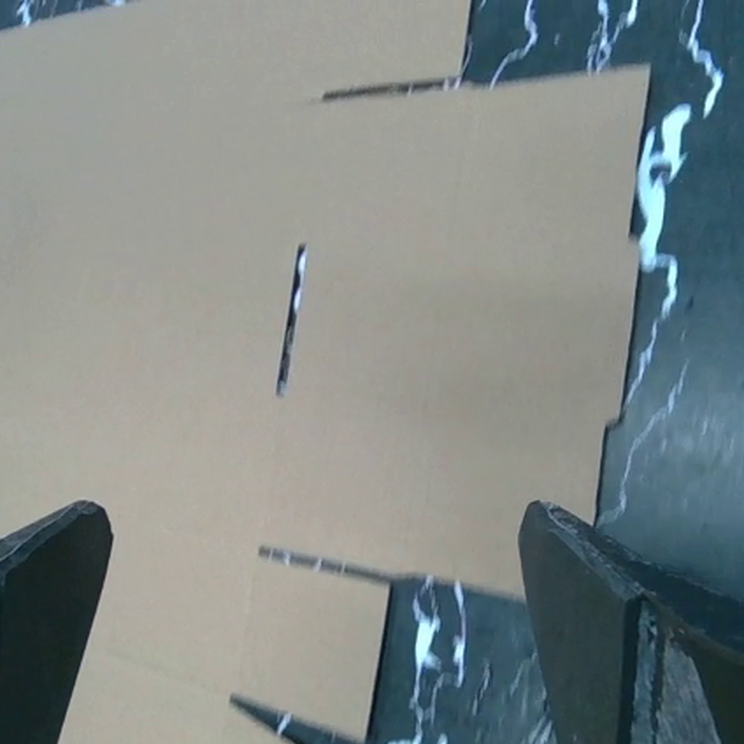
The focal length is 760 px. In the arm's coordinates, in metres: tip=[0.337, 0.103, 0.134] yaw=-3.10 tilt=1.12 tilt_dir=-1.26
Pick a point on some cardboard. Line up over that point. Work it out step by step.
Cardboard: pixel (121, 197)
Going straight down, the gripper lands at: (497, 536)
Offset right in the picture ≈ -0.170 m
Offset up in the picture ≈ 0.160 m
Picture right, in the arm's axes = (cos(yaw), sin(yaw)) = (cos(-3.10), sin(-3.10)) = (-0.999, -0.042)
Picture up, in the arm's axes = (-sin(yaw), cos(yaw)) = (0.042, -0.999)
Move = offset right × picture right + offset up × picture up = -0.170 × (-0.999, -0.042) + 0.160 × (0.042, -0.999) = (0.177, -0.153) m
Goal = tip + move = (0.337, 0.103) + (0.177, -0.153) = (0.514, -0.050) m
Length of the move = √(0.177² + (-0.153)²) = 0.234 m
Lined up to begin with (within 0.02 m)? 0.234 ≥ 0.02, so no
